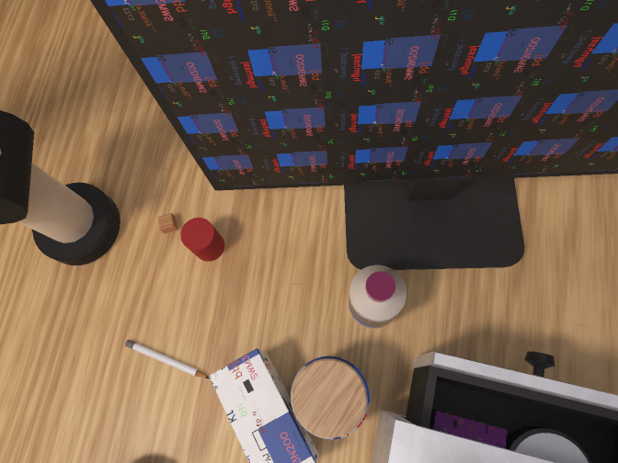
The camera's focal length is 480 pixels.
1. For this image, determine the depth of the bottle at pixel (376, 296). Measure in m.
Approx. 0.486 metres
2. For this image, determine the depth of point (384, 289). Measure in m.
Approx. 0.488 metres
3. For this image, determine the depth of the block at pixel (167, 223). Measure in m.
Approx. 0.635 metres
